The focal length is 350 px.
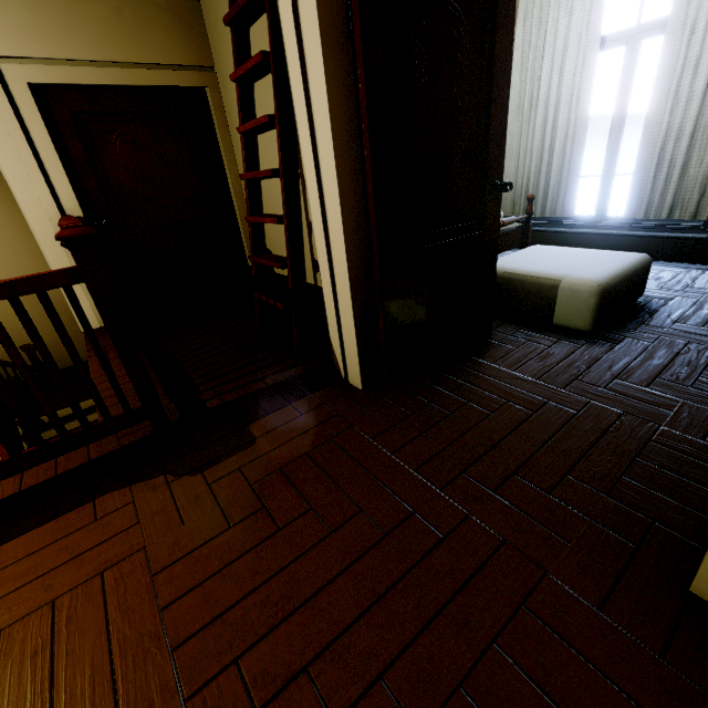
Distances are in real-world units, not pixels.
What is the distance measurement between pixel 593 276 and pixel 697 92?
7.17 ft

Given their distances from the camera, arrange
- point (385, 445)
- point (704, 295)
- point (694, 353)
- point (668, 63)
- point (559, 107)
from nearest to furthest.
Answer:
1. point (385, 445)
2. point (694, 353)
3. point (704, 295)
4. point (668, 63)
5. point (559, 107)

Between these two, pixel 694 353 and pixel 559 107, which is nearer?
pixel 694 353

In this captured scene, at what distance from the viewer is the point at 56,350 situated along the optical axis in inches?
253

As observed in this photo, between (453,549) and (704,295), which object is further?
(704,295)

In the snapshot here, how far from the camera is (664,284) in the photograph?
10.1ft

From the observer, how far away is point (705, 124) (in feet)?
9.78

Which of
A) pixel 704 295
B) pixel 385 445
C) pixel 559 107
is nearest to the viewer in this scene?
pixel 385 445

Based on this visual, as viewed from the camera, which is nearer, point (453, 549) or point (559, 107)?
point (453, 549)

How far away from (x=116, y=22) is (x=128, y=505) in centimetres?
410

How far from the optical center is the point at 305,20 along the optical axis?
141 cm

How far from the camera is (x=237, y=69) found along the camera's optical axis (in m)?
2.35

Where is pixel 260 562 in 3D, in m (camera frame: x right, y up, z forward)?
(-0.33, -0.73, 1.23)

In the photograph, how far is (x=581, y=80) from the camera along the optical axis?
3539 millimetres

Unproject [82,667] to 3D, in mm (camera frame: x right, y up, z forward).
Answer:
(-776, -896, 1012)

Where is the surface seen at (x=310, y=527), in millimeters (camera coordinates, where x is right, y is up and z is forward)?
(-165, -653, 1336)

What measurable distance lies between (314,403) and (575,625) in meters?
1.45

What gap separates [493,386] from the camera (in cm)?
201

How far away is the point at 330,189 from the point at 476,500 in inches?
58.8

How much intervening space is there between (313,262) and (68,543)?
278 centimetres

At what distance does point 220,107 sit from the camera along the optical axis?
381 cm

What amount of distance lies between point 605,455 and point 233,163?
4396mm

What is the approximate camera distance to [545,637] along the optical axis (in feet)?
3.14
